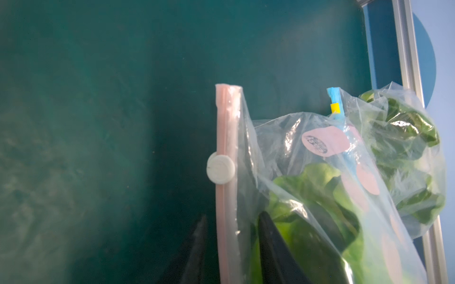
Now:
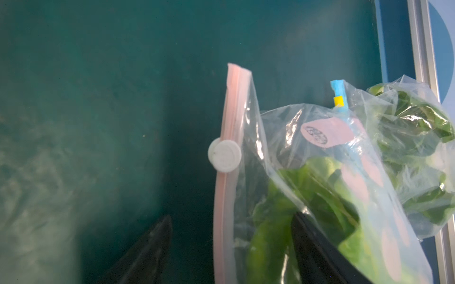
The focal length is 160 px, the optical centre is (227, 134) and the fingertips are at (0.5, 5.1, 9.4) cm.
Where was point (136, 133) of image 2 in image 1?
[145, 150]
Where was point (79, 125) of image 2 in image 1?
[91, 146]
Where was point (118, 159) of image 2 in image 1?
[129, 178]
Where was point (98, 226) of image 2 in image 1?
[109, 245]
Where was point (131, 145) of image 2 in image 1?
[142, 163]
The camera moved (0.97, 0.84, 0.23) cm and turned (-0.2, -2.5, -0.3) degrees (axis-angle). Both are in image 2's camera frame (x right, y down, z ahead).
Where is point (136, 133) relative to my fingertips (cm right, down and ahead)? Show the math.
In image 1: (145, 150)
Lens distortion: small
With the camera's turn undone = (145, 150) rotated by (0.2, 2.5, 0.3) degrees = (154, 149)
Disparity in x = 154 - 136 = 18 px
Pixels from centre = 154 - 227 = -73 px
Depth = (focal length * move right - pixels from centre * move ahead) / disparity = (160 * 0.97 - (-73) * 0.23) / 18 = (155.2 - (-16.79)) / 18 = 171.99 / 18 = 9.6 cm
Right of the camera = (x - centre x) * depth / focal length = (136 - 227) * 9.6 / 160 = -5.5 cm
Down from the camera = (y - centre y) * depth / focal length = (133 - 134) * 9.6 / 160 = -0.1 cm
From the fingertips = (right, down, depth) - fingertips = (-5.5, -0.1, 9.6) - (0.5, 5.1, 9.4) = (-6.0, -5.2, 0.2) cm
Between the fingers? no
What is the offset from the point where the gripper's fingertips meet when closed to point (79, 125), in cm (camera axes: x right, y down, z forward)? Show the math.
In image 1: (91, 146)
Lens distortion: small
With the camera's turn undone = (91, 146) rotated by (0.2, 2.5, 0.3) degrees = (103, 144)
Disparity in x = 103 - 79 = 24 px
Pixels from centre = 103 - 227 = -124 px
Depth = (focal length * move right - pixels from centre * move ahead) / disparity = (160 * 0.97 - (-124) * 0.23) / 24 = (155.2 - (-28.52)) / 24 = 183.72 / 24 = 7.7 cm
Right of the camera = (x - centre x) * depth / focal length = (79 - 227) * 7.7 / 160 = -7.1 cm
Down from the camera = (y - centre y) * depth / focal length = (125 - 134) * 7.7 / 160 = -0.4 cm
From the fingertips = (right, down, depth) - fingertips = (-7.1, -0.4, 7.7) - (0.5, 5.1, 9.4) = (-7.6, -5.5, -1.7) cm
Between the fingers? no
